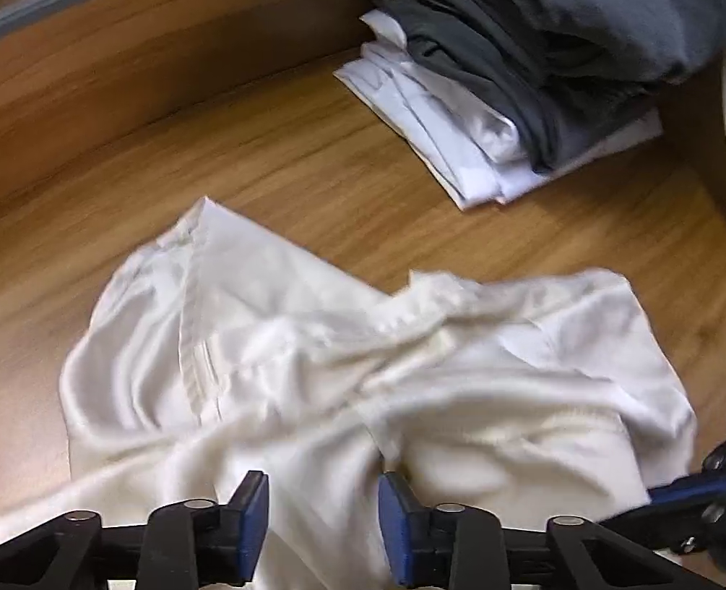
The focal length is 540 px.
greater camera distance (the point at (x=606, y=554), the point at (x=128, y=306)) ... The point at (x=128, y=306)
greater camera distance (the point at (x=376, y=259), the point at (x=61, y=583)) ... The point at (x=376, y=259)
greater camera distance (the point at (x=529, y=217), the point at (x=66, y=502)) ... The point at (x=529, y=217)
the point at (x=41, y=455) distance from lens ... 254 mm
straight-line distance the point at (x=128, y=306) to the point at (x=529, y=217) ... 294 mm
